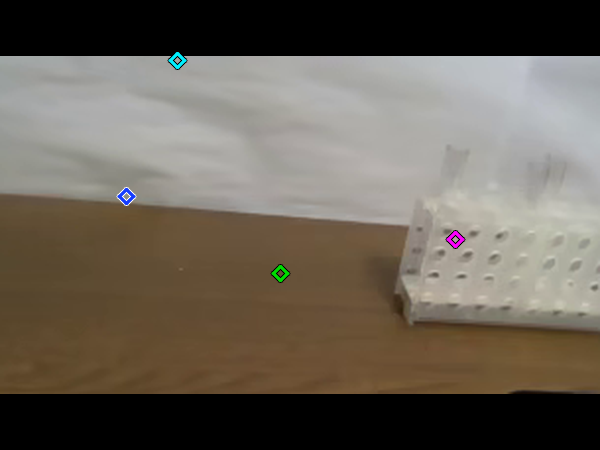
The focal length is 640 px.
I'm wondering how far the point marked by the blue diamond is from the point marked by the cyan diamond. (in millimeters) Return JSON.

{"answer_mm": 140}

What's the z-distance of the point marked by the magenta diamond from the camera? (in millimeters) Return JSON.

{"answer_mm": 473}

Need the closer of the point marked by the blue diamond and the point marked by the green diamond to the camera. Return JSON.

{"answer": "point marked by the green diamond"}

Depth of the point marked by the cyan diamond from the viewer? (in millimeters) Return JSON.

{"answer_mm": 583}

